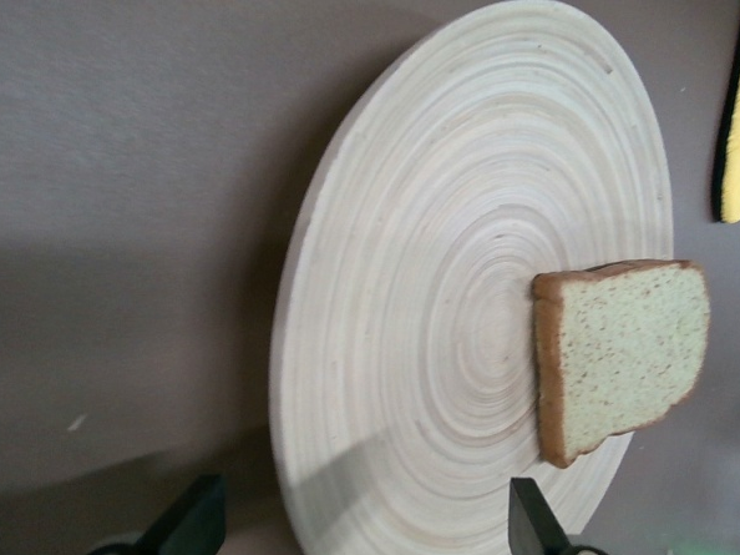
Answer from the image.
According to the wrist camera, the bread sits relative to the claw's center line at 0.036 m up.
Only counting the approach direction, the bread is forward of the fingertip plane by 0.129 m.
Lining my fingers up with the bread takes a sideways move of 0.144 m to the right.
